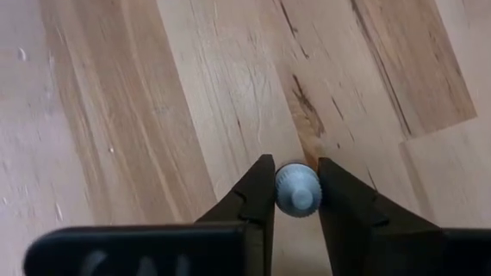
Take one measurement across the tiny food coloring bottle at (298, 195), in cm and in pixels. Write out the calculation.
True size ~ 1.8 cm
Endpoints: (298, 163), (298, 217)
Size in the image = 217 - 163 = 54 px
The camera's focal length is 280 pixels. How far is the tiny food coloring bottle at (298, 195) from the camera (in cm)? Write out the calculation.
Depth = focal length * true size / size in the image = 280 * 1.8 / 54 = 9.3 cm
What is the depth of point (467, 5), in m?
0.14
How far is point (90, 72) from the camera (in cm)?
12.6
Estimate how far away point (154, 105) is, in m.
0.13
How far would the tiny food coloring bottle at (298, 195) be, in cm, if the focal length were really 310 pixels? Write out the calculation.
Depth = focal length * true size / size in the image = 310 * 1.8 / 54 = 10.3 cm
